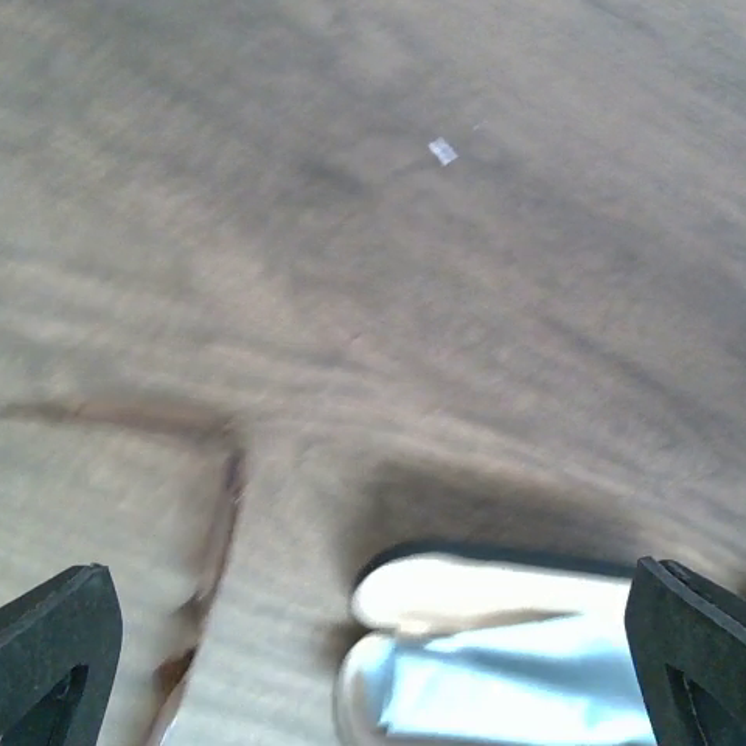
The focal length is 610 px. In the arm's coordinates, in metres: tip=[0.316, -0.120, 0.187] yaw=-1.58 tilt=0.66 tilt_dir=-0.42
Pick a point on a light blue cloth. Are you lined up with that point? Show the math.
Light blue cloth: pixel (552, 683)
Spot straight below the gripper: (252, 525)
Error right in the picture: about 0.133 m
Error up in the picture: about -0.074 m
Picture right, in the arm's axes = (cos(yaw), sin(yaw)) = (cos(-1.58), sin(-1.58)) = (-0.009, -1.000)
Picture up, in the arm's axes = (-sin(yaw), cos(yaw)) = (1.000, -0.009)
Move = error right * picture right + error up * picture up = 0.133 * (-0.009, -1.000) + (-0.074) * (1.000, -0.009) = (-0.075, -0.132) m
Target = tip + move = (0.316, -0.120) + (-0.075, -0.132) = (0.241, -0.252) m
Length of the move = sqrt((-0.075)^2 + (-0.132)^2) = 0.152 m
Lined up (within 0.02 m)? 0.152 >= 0.02, so no
